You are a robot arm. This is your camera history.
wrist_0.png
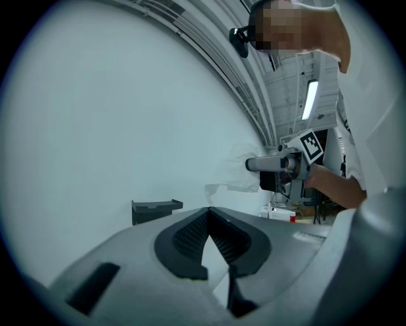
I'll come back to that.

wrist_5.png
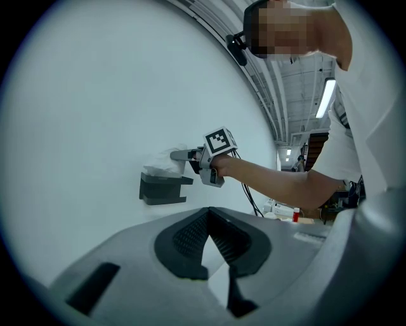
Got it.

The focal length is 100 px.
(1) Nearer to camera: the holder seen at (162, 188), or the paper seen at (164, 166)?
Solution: the paper
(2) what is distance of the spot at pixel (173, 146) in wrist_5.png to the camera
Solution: around 391 millimetres
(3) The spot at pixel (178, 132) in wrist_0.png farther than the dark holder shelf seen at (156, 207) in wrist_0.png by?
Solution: around 230 millimetres
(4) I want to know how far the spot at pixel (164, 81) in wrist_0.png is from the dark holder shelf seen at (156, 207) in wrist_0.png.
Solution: around 653 millimetres
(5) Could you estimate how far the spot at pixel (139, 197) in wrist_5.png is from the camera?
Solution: around 287 millimetres
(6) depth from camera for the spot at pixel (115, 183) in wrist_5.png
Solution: around 237 millimetres
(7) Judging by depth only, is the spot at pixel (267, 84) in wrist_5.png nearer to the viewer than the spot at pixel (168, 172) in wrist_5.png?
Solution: nope
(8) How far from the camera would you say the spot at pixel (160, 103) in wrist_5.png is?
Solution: around 341 millimetres
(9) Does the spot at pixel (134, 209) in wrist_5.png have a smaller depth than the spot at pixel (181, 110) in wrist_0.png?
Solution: yep
